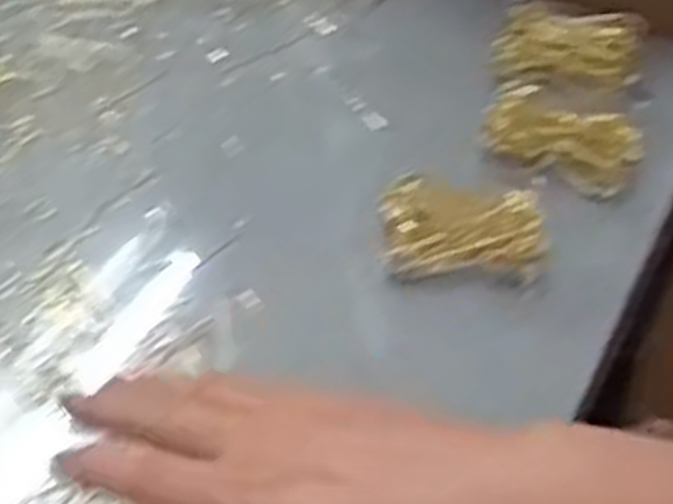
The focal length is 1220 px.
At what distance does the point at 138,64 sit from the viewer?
0.66 m

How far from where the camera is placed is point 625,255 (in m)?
0.60

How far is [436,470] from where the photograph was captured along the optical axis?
369 mm

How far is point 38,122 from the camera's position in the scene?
62.3 cm

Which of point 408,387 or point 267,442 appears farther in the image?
point 408,387

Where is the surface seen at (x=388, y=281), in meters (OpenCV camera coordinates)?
(0.023, 0.015, 0.567)

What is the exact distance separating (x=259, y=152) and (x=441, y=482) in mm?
293

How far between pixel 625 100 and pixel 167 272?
27.3 cm

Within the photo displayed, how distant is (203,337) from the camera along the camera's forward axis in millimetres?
528

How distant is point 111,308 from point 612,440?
24.6cm

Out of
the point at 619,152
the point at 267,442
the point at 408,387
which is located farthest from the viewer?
the point at 619,152

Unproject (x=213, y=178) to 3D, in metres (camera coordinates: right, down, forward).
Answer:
(-0.062, -0.035, 0.604)

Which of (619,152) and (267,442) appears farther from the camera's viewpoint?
(619,152)

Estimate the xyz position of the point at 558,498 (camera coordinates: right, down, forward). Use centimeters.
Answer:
(6.5, 7.3, 36.2)

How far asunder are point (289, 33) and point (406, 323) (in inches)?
8.72

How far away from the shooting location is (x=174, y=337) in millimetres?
522

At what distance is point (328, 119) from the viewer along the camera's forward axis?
2.102 feet

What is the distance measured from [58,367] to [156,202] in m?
0.11

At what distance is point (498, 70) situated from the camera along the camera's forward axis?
0.68 meters

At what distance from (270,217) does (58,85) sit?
145 mm

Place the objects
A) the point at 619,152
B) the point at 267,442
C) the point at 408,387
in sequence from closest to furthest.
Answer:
the point at 267,442 < the point at 408,387 < the point at 619,152

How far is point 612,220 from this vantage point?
0.61m
